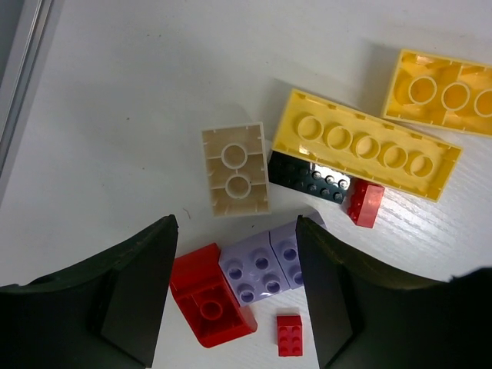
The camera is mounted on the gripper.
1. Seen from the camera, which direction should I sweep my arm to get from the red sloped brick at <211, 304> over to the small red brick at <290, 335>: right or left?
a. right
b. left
a
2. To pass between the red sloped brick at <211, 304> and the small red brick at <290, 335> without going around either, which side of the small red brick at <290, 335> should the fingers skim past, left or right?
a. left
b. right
a
